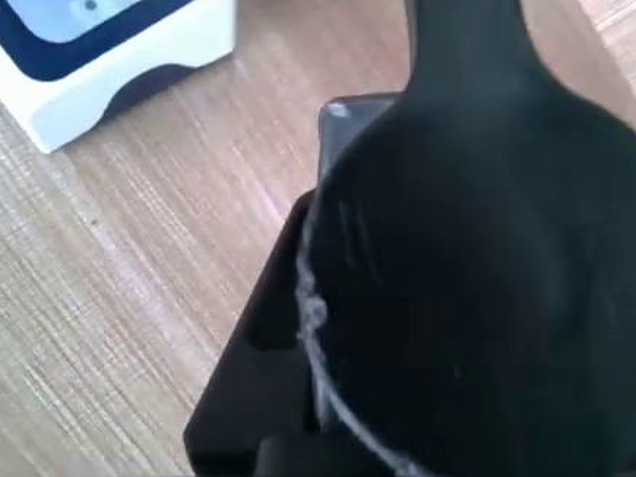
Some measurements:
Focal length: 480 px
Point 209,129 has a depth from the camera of 25.8 centimeters.
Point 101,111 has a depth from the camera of 23.6 centimeters.
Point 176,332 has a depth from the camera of 24.7 centimeters.
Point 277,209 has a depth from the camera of 26.3 centimeters.
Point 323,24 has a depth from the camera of 28.0 centimeters.
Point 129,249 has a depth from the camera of 24.4 centimeters.
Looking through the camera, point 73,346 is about 23.5 centimeters away.
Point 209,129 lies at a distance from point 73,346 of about 12.5 centimeters.
